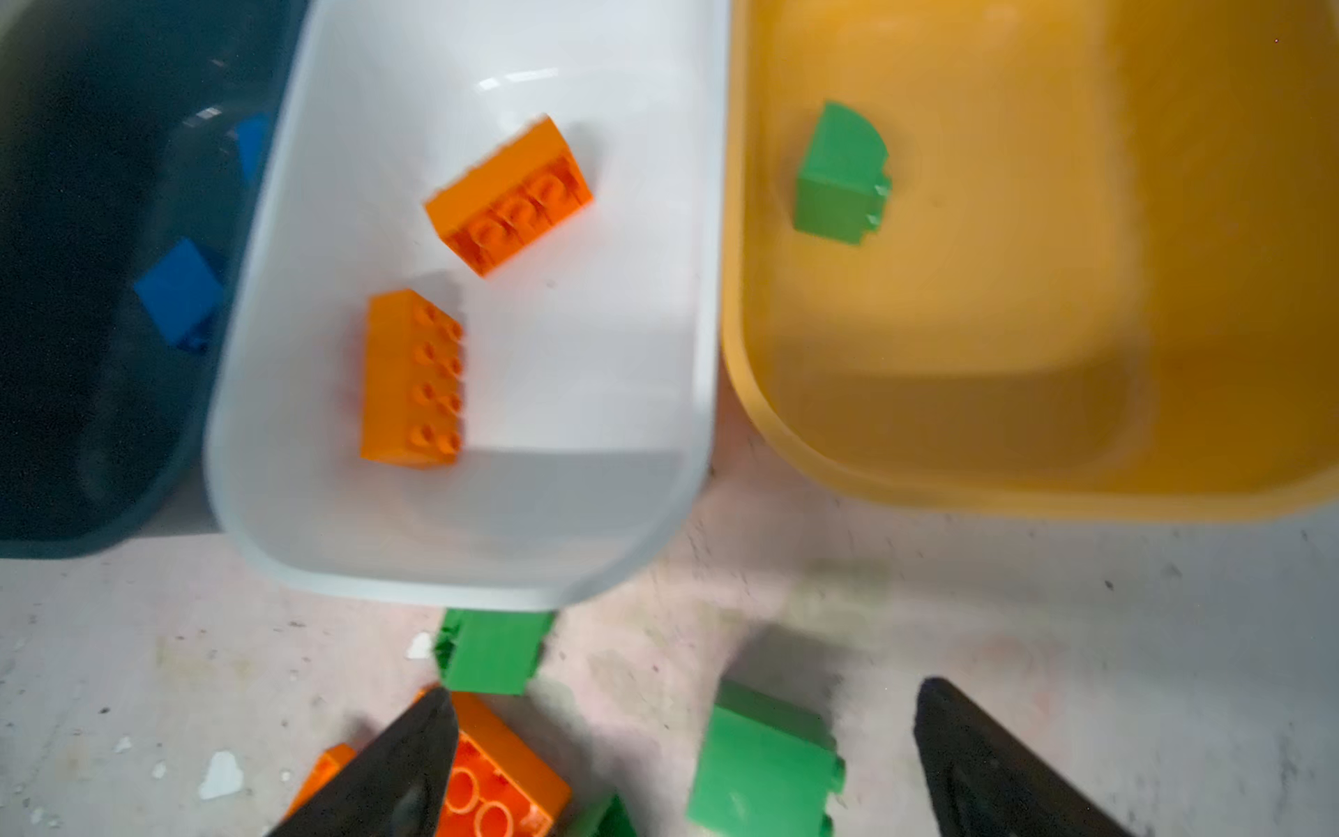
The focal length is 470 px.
Q1. Determine the length of the orange lego @ (x=513, y=199). Use cm.
A1. 6.3 centimetres

Q2. Which one is more distant from the lens: the orange lego @ (x=513, y=199) or the green brick @ (x=490, y=643)?
A2. The orange lego

Q3. From where the camera stands, is the green cube @ (x=769, y=765) or the white tub @ (x=560, y=503) closer?
A3. The green cube

